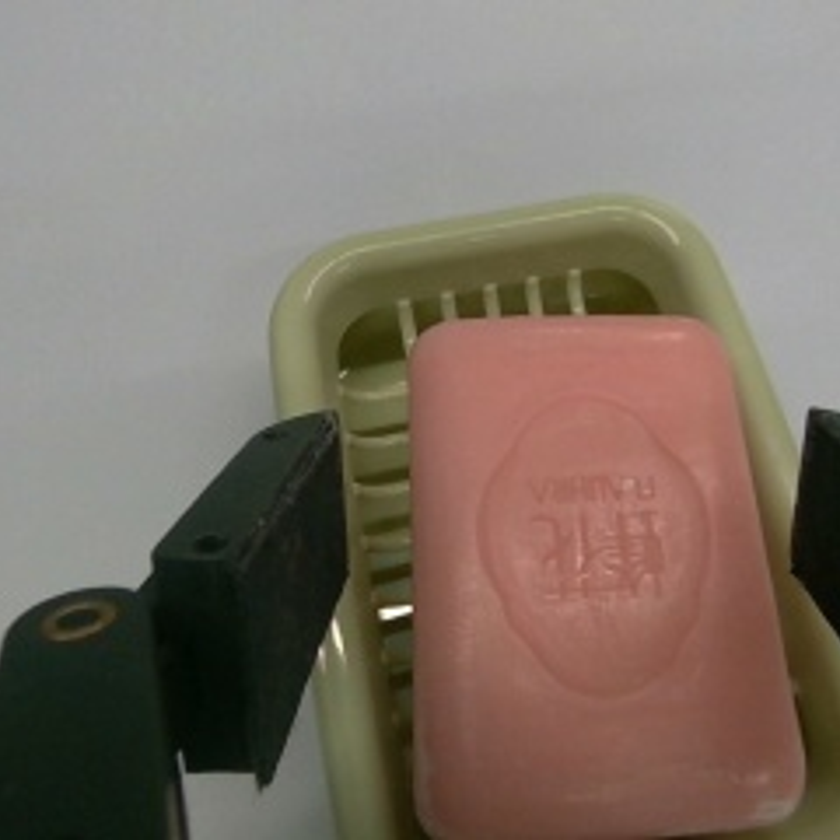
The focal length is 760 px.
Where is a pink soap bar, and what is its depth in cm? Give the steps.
Pixel: (607, 726)
Endpoints: (414, 580), (767, 573)
Apparent size = sqrt((767 - 414)^2 + (580 - 573)^2) = 353 px
Actual size: about 4.4 cm
Distance from the camera = focal length * actual size / apparent size = 760 * 4.4 / 353 = 9.5 cm
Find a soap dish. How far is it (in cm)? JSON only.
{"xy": [600, 253], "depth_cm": 14.9}
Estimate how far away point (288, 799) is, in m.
0.134
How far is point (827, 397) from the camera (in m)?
0.167
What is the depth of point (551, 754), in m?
0.095
